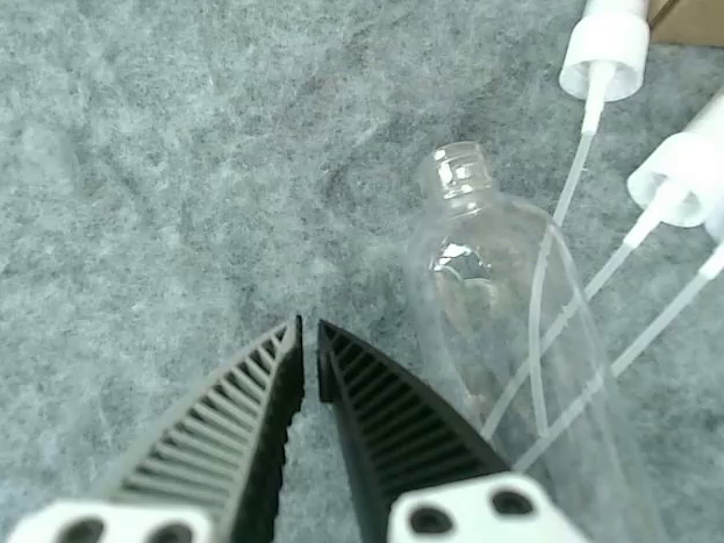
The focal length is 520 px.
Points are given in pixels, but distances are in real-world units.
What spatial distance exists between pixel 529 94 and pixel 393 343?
0.303 feet

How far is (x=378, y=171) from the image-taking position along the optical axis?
0.170 m

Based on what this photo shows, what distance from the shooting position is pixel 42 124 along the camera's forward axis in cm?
17.5

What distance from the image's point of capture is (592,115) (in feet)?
0.536

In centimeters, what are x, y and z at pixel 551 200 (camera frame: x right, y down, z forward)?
(6.0, -2.2, 16.6)

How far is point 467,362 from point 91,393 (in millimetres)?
113

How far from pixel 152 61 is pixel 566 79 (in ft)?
0.446

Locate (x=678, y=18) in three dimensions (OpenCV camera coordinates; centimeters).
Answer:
(9.5, -7.6, 15.9)

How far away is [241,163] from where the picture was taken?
17.1 centimetres

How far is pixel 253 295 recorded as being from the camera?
163mm

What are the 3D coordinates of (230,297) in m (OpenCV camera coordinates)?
(-0.041, 0.008, 0.163)

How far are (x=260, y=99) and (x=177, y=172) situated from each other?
0.037m

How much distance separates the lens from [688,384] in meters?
0.156

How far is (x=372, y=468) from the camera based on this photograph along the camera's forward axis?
0.088 m

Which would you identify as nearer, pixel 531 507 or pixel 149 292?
pixel 531 507

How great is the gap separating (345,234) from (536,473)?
88mm

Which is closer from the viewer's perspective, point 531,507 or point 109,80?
point 531,507

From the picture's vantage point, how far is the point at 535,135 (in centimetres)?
17.0

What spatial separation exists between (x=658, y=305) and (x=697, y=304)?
0.012m

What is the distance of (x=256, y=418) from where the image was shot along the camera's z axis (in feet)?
0.324
